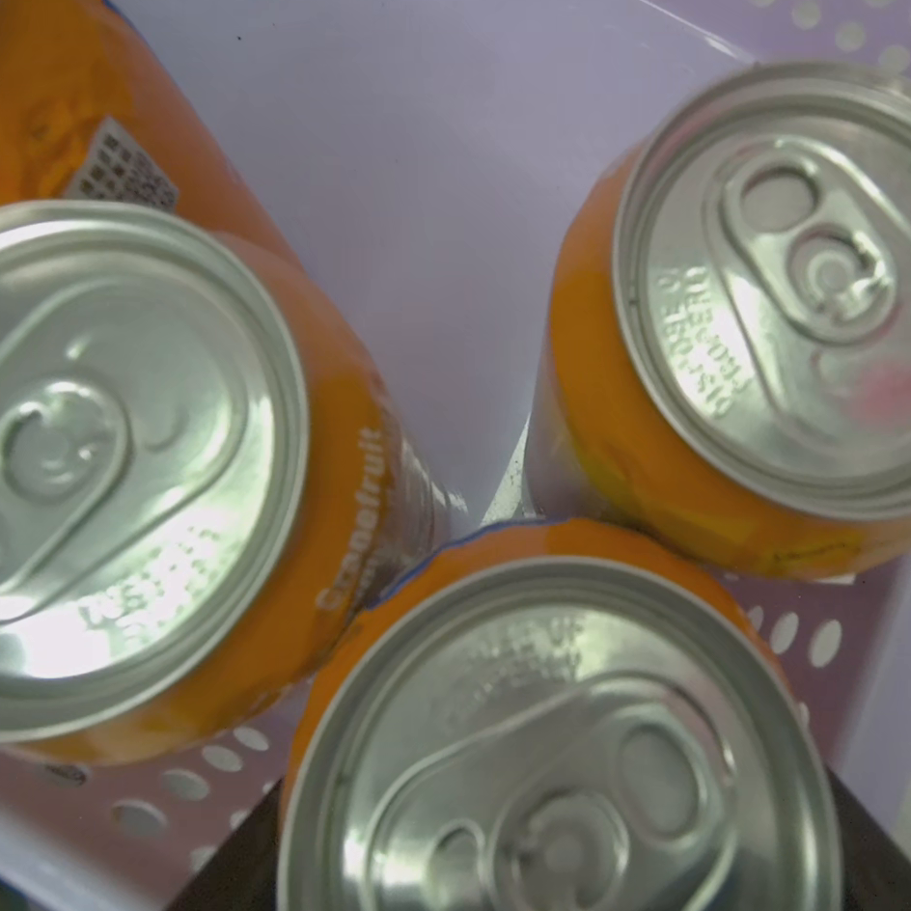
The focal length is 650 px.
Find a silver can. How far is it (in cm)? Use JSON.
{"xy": [564, 790], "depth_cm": 6.8}
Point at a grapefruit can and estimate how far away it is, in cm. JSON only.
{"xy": [802, 348], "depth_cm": 7.7}
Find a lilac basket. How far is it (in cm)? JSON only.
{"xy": [428, 2], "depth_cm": 20.8}
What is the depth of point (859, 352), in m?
0.077
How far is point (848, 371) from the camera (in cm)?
7.7
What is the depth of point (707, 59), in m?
0.209
